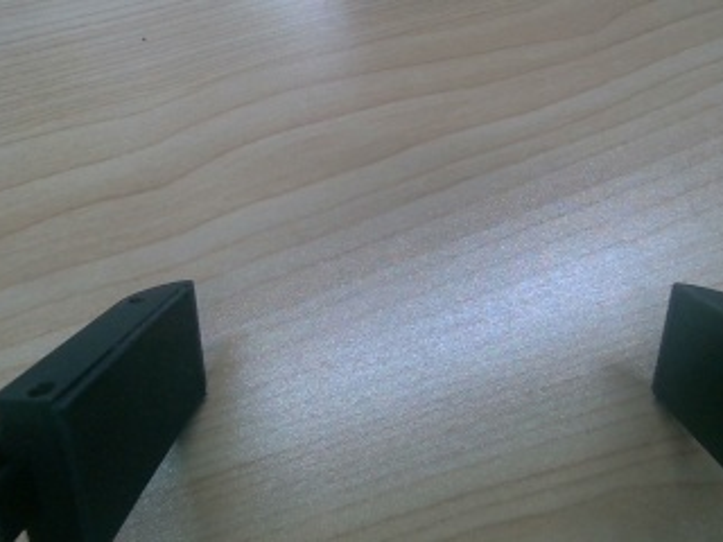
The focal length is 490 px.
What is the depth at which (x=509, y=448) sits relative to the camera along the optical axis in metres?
0.094

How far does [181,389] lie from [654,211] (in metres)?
0.112

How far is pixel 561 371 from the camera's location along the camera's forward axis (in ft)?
0.327

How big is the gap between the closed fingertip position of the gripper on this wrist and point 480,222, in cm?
2.2

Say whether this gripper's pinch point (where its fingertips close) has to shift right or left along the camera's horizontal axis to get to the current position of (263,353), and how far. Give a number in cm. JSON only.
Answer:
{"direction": "left", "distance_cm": 3.6}

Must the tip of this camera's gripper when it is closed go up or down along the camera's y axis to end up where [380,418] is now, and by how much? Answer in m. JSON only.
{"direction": "down", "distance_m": 0.023}

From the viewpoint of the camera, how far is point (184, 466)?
9.5 centimetres

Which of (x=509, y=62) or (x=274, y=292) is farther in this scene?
(x=509, y=62)

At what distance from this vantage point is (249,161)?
0.127 metres

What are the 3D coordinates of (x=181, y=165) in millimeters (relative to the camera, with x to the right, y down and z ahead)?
(-46, -27, 127)

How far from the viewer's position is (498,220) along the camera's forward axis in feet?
0.381

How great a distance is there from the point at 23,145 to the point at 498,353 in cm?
13.2

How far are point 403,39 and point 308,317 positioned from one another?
92mm

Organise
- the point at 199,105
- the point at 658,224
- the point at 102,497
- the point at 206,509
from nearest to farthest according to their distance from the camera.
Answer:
1. the point at 102,497
2. the point at 206,509
3. the point at 658,224
4. the point at 199,105

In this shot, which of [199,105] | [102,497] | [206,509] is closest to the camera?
[102,497]

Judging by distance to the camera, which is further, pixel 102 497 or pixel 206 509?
pixel 206 509

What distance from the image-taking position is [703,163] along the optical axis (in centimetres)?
12.1

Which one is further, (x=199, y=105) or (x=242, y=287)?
(x=199, y=105)

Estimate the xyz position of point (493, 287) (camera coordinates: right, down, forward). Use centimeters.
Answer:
(3.0, 0.4, 10.8)

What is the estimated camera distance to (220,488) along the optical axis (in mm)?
93

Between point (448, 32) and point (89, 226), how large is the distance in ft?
0.373

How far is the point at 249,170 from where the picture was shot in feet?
0.412

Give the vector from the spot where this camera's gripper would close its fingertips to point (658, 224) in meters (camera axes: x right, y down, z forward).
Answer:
(0.056, -0.018, 0.002)

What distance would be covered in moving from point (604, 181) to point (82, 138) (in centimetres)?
13.6

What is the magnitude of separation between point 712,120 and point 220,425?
14.6 centimetres

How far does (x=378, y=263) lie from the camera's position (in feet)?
0.368

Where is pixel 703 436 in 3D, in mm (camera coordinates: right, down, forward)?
(52, 25, 71)
